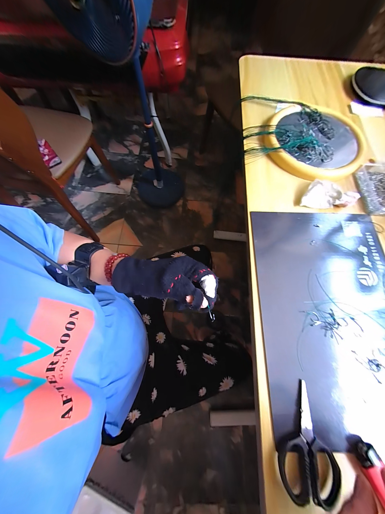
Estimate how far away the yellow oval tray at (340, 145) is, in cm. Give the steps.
Edge pixels: (263, 141), (365, 141)
Physical size ≈ 19.1 cm
Apparent size = 365 - 263 = 102 px
Focal length ≈ 170 px
Depth = focal length * physical size / apparent size = 170 * 19.1 / 102 = 31.8 cm
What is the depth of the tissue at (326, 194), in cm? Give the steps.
Edge pixels: (304, 193), (359, 198)
Physical size ≈ 9.2 cm
Apparent size = sqrt((359 - 304)^2 + (198 - 193)^2) = 55 px
Depth = focal length * physical size / apparent size = 170 * 9.2 / 55 = 28.4 cm
